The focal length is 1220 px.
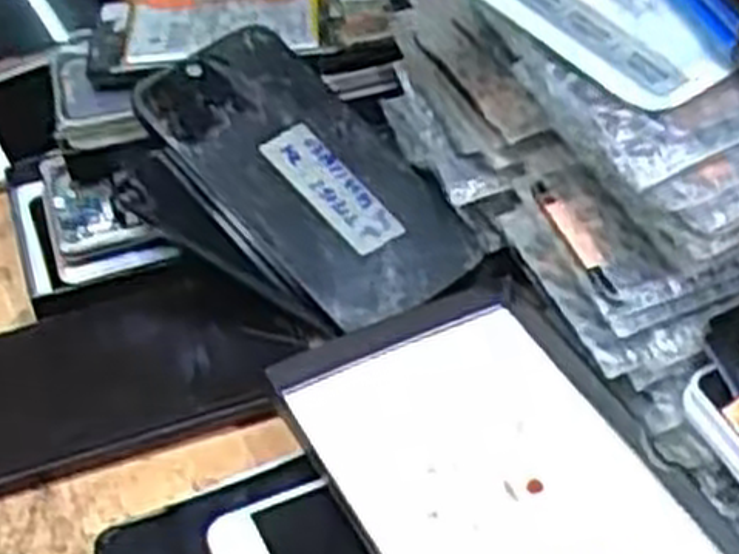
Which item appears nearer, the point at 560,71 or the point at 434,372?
the point at 560,71

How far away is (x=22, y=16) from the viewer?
2.063ft

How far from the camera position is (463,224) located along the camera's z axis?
51.2 cm

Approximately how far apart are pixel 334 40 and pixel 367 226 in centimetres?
11.4

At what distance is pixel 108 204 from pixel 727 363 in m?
0.265

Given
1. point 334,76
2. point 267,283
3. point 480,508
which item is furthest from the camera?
point 334,76

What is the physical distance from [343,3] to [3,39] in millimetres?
173

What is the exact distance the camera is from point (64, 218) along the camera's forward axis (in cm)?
53.7

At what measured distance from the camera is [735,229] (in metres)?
0.379

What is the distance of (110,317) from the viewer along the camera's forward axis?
51.0 centimetres

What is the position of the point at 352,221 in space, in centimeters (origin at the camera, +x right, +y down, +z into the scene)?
(-0.7, -2.3, 50.4)

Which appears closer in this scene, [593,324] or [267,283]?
[593,324]

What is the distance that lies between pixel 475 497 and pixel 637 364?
2.91 inches

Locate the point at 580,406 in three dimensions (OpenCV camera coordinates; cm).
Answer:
(8.0, 4.9, 45.9)

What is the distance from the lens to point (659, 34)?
40.0 centimetres

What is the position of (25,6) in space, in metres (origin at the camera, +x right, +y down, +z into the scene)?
(-0.175, -0.137, 0.631)

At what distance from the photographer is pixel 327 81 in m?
0.558

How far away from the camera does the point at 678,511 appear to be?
0.427m

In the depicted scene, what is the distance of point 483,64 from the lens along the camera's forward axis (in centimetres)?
47.2

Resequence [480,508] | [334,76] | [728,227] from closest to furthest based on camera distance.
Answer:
[728,227], [480,508], [334,76]

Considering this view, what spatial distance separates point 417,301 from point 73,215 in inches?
6.33

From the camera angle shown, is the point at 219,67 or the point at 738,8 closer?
the point at 738,8

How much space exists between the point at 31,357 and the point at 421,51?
0.664ft
